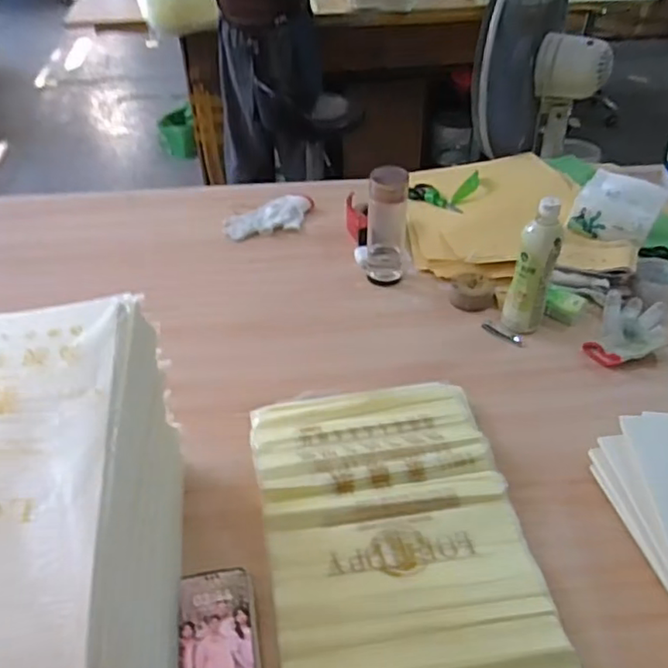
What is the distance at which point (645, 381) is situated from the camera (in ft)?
2.887

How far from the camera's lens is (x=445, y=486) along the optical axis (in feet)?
2.331

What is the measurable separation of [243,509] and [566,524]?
39.8 centimetres

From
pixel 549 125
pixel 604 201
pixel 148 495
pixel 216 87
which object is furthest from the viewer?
pixel 216 87

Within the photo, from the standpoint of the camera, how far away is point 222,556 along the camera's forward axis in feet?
2.185

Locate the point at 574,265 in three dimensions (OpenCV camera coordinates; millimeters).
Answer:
(426, -114, 1090)

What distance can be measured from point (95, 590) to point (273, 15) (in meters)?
2.015

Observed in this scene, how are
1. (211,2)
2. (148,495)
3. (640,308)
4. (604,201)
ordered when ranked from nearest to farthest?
(148,495) → (640,308) → (604,201) → (211,2)

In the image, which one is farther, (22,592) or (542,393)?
(542,393)

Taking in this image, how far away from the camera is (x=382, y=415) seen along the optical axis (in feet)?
2.633

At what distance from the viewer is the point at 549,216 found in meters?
0.867

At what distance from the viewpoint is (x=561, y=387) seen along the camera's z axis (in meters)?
0.872

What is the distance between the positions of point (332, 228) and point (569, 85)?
2.055 ft

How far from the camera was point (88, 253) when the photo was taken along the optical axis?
112.0 centimetres

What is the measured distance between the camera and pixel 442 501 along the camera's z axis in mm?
693

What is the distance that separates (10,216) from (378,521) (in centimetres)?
82.7

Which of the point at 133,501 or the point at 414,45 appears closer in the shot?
the point at 133,501

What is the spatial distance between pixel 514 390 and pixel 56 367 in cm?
63.0

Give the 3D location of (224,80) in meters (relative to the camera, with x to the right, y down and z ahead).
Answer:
(-0.380, -0.859, 2.232)

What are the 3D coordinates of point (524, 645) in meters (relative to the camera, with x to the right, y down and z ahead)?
(0.187, 0.306, 0.552)

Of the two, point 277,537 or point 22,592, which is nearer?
point 22,592

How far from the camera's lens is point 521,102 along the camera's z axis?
142.1 centimetres

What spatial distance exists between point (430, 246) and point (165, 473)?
0.696m
